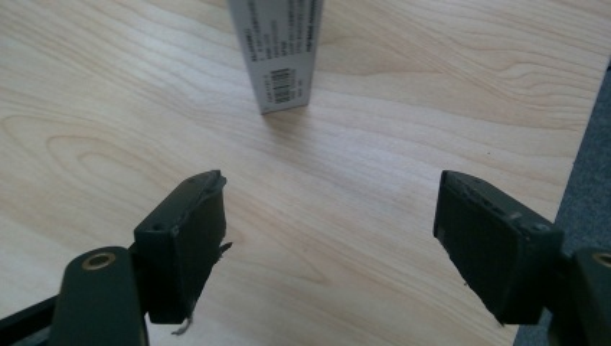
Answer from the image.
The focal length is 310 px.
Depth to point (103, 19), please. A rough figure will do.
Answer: 7 in
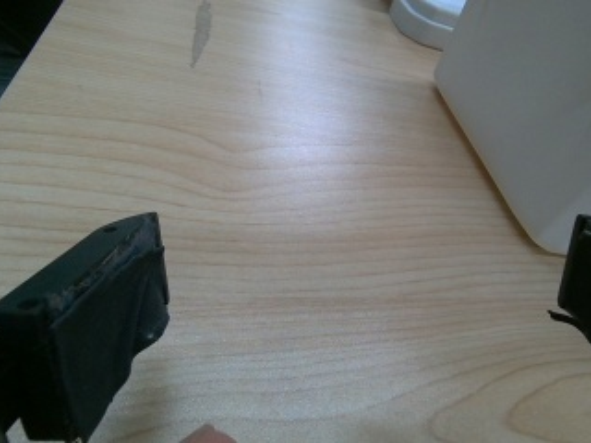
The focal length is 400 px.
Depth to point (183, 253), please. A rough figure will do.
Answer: 6 in
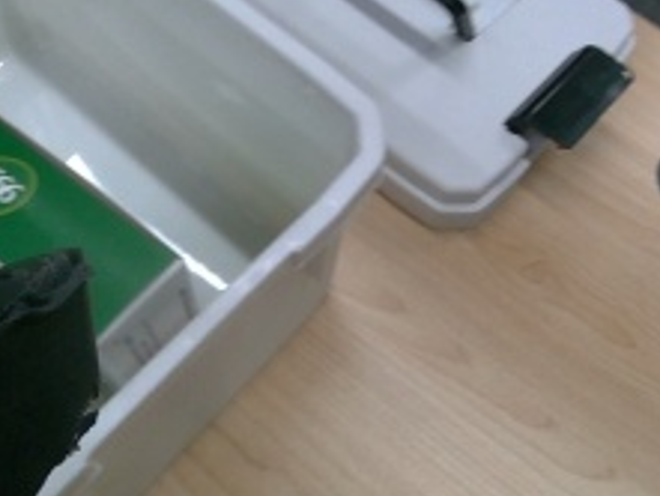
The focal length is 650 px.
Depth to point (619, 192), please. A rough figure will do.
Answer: 13 in
